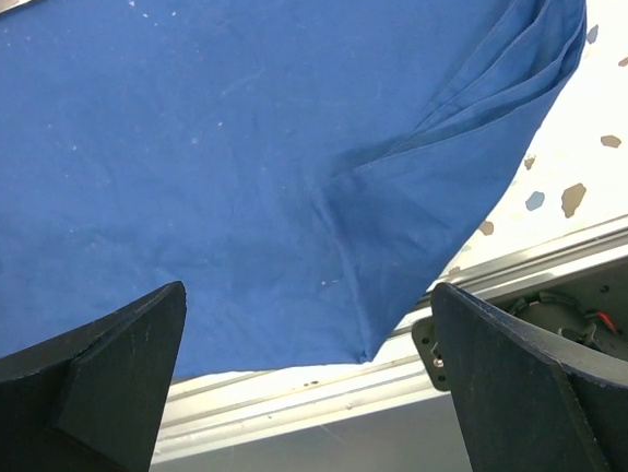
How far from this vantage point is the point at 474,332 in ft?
0.37

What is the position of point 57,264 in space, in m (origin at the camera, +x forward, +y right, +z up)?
(0.429, -0.259, -0.029)

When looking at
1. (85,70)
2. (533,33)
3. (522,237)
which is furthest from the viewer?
(85,70)

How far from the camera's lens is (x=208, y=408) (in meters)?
0.45

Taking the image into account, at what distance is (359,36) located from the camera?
307mm

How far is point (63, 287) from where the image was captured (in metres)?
0.44

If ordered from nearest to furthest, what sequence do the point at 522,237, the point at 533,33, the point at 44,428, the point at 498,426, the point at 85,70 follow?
the point at 44,428 < the point at 498,426 < the point at 533,33 < the point at 522,237 < the point at 85,70

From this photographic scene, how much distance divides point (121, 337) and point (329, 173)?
0.858 feet

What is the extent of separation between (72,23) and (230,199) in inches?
7.38

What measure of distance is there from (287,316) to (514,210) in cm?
21.1

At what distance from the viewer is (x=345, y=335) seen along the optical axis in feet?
1.27

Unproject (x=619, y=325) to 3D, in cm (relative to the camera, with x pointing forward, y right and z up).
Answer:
(33.2, 23.9, -7.0)

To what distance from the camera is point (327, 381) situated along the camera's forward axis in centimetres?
41.0

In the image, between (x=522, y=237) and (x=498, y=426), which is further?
(x=522, y=237)

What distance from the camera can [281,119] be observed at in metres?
0.33

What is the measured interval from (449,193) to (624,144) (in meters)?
0.12

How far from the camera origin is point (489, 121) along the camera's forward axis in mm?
302

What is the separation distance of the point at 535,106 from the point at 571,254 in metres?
0.12

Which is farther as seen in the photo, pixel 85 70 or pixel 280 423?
pixel 280 423

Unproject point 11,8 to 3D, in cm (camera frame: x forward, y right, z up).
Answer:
(34.6, -24.5, 18.4)

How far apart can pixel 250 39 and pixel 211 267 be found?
0.19 m

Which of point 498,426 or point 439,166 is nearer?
point 498,426

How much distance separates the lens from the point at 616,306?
1.074 ft
